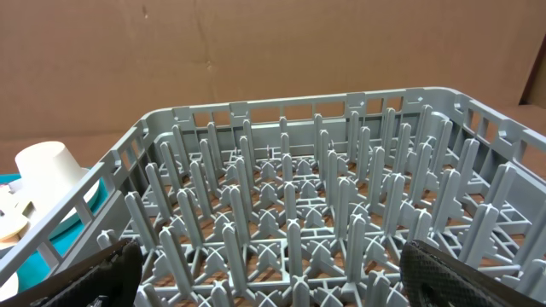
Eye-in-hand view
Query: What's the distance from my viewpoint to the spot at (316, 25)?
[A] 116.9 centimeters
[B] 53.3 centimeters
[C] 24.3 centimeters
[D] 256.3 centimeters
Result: [B] 53.3 centimeters
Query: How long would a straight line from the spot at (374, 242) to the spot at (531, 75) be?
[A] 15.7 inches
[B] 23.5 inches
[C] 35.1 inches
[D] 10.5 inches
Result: [B] 23.5 inches
